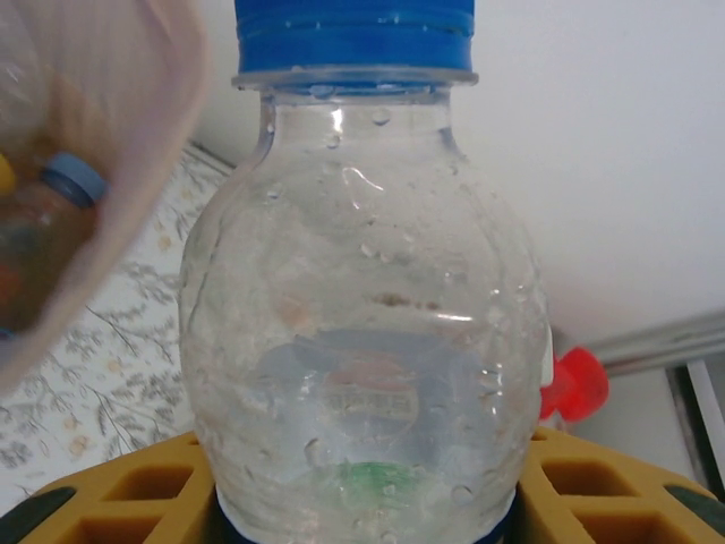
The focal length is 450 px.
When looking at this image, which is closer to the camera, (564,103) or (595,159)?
(564,103)

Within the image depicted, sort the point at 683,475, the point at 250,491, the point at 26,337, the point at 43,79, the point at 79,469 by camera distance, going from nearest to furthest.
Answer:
the point at 250,491, the point at 26,337, the point at 43,79, the point at 79,469, the point at 683,475

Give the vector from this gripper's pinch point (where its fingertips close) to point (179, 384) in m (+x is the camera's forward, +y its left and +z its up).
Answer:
(0.329, 0.171, -0.072)

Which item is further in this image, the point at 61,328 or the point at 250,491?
the point at 61,328

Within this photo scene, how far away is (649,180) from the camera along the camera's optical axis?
542mm

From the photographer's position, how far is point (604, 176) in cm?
54.4

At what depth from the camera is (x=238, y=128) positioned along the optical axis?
554 mm

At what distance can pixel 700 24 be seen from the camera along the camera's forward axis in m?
0.393

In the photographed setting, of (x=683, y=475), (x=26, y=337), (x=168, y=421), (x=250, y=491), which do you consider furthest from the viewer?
(x=683, y=475)

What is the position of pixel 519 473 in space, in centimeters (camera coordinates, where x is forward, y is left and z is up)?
(6.4, -2.4, -2.9)

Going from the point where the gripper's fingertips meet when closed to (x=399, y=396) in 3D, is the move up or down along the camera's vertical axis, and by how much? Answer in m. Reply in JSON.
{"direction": "up", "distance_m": 0.020}

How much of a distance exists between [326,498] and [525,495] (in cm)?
2.8

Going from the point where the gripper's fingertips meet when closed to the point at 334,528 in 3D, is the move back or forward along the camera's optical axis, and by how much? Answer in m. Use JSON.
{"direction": "back", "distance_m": 0.041}

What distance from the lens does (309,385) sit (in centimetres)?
5.2

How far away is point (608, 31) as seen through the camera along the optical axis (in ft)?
1.330

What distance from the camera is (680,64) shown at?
422 mm

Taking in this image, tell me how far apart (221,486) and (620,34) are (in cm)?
49.8

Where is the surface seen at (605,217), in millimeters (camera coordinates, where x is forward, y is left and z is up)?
(603, -338, 75)

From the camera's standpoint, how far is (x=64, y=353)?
0.373m

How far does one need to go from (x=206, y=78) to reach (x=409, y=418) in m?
0.175

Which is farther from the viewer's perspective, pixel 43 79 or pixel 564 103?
pixel 564 103

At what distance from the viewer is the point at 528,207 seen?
1.993 ft

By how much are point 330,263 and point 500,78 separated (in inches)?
18.62

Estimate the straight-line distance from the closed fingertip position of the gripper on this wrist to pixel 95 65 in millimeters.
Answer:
240

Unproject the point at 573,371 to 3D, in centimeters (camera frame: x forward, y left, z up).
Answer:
(76.9, -37.5, -17.1)

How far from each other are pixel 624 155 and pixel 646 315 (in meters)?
0.420

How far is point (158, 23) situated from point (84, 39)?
55 mm
